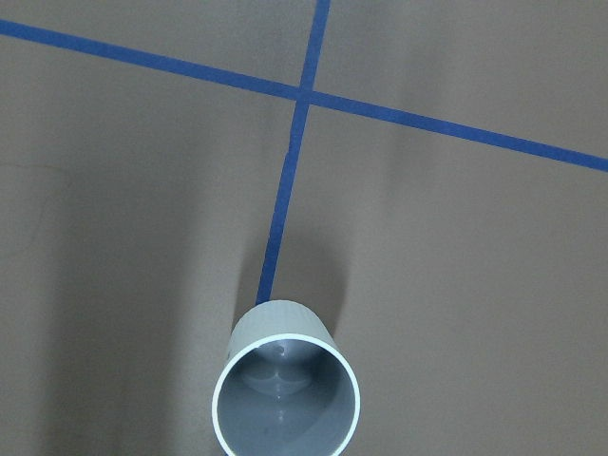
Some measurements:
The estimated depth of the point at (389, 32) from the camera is 33.3 cm.
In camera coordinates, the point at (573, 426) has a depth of 36.8 cm.
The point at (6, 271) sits 31.6 cm from the camera.
